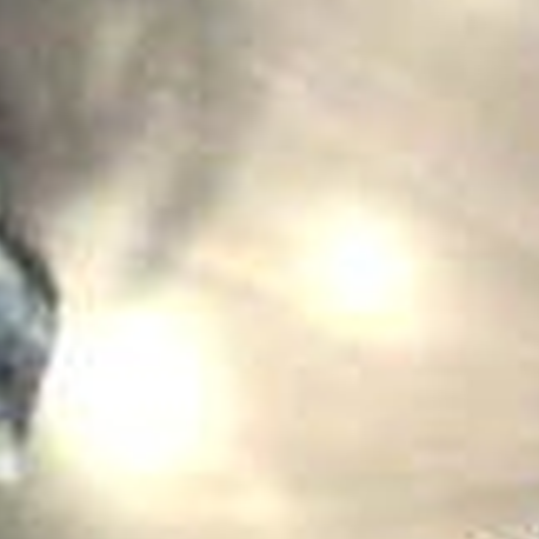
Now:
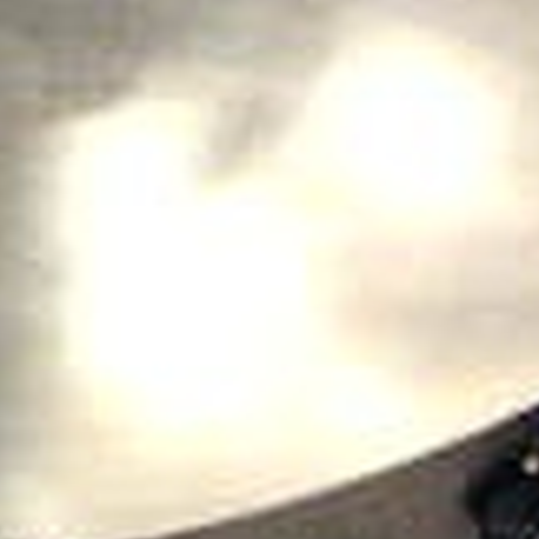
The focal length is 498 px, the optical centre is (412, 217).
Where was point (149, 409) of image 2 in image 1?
out of view
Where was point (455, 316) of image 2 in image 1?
[498, 499]
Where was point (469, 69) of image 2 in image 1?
out of view
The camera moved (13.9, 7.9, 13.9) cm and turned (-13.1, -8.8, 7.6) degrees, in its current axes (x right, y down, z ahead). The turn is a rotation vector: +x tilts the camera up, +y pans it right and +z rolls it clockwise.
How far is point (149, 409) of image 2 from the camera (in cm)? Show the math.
Same point in image 1: out of view, so can't triangulate
Estimated depth ≈ 20.7 cm
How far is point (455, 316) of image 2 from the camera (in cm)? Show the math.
Same point in image 1: (498, 499)
Lens distortion: too large to triangulate
Estimated depth ≈ 28.5 cm
